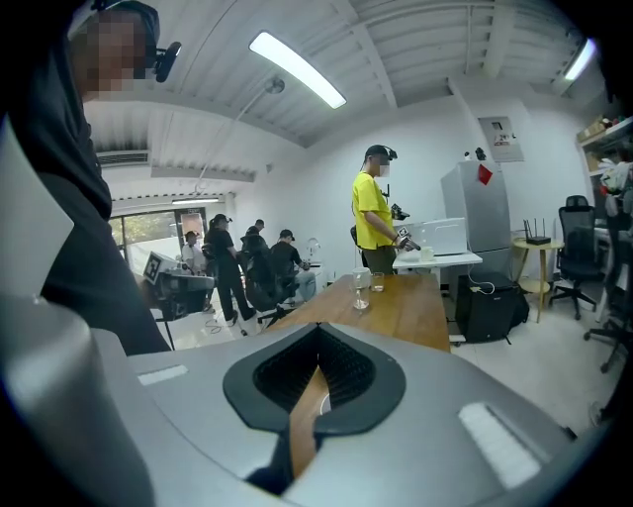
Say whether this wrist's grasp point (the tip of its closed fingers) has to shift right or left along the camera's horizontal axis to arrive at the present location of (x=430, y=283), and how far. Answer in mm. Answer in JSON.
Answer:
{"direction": "right", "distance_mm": 551}

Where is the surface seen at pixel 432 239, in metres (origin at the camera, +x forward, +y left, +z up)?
(0.942, -0.826, 0.056)

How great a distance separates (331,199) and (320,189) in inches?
11.13

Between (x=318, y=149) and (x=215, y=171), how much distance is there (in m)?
2.35

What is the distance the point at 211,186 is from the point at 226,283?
305.0cm

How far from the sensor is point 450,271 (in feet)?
4.95

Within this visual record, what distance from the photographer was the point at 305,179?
2635 millimetres

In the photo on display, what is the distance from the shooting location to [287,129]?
83.48 inches

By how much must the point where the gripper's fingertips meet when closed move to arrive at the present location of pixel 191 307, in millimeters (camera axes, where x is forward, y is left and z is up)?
(155, 281, -83)

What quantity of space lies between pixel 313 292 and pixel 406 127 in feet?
8.87

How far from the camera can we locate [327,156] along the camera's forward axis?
2.30 m

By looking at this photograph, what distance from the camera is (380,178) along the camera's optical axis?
6.297 ft

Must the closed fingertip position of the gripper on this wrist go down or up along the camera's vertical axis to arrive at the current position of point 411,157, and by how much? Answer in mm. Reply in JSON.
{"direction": "up", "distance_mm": 1231}

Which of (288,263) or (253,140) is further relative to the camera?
(253,140)

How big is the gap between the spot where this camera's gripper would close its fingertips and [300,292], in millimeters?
2093

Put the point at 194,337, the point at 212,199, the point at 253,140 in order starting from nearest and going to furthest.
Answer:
1. the point at 194,337
2. the point at 253,140
3. the point at 212,199

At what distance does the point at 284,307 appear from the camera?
209.5 cm

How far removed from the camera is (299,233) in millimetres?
2880

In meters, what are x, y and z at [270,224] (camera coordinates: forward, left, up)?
(3.329, 1.131, 0.519)

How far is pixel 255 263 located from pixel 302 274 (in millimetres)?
702

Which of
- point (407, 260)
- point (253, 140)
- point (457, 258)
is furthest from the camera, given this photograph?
point (253, 140)

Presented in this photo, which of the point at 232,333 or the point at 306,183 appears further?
the point at 306,183

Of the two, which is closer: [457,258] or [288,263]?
[457,258]

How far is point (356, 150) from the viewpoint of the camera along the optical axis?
202.2cm

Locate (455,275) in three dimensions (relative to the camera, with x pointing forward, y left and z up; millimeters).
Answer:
(1325, -1526, -326)

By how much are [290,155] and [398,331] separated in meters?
3.27

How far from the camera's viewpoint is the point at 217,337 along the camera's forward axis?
5.115 feet
